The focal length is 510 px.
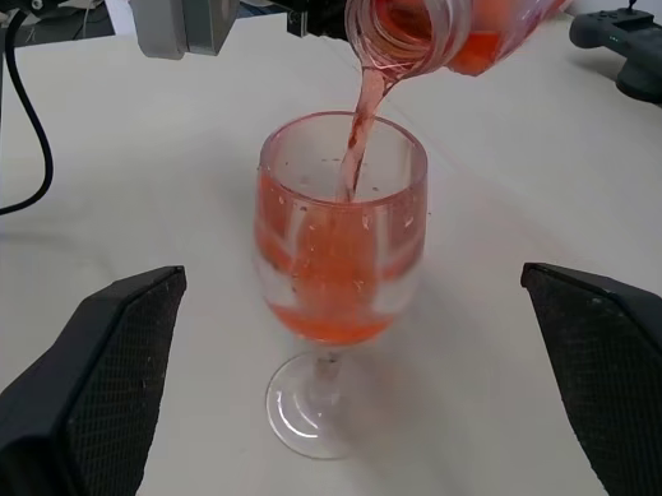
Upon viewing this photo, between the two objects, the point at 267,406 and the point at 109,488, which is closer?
the point at 109,488

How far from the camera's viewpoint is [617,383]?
7.6 cm

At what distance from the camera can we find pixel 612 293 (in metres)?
0.080

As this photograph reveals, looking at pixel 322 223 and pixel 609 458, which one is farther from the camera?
pixel 322 223

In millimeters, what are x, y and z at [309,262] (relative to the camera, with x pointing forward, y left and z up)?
(175, 8, -5)

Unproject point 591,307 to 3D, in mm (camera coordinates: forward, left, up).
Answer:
(83, -42, -10)

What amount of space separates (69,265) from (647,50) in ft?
1.945

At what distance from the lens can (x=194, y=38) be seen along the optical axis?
0.503ft

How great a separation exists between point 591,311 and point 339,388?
0.722 ft

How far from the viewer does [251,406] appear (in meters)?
0.277

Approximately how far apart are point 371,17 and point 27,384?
0.139m

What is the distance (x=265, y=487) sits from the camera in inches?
9.75

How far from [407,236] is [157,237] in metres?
0.234

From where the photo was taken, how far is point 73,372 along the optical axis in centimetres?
6.1

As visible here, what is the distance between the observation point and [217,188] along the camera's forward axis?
0.404 metres

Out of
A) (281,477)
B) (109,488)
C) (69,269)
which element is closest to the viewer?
(109,488)

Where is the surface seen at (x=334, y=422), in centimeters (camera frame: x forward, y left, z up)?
(27.4, -0.2, -9.4)

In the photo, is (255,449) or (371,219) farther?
(255,449)

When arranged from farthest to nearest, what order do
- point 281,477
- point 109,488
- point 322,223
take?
1. point 281,477
2. point 322,223
3. point 109,488

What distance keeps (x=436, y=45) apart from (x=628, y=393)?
0.375ft

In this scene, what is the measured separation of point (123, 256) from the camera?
1.130 ft

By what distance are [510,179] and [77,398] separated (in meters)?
0.435

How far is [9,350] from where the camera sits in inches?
11.36
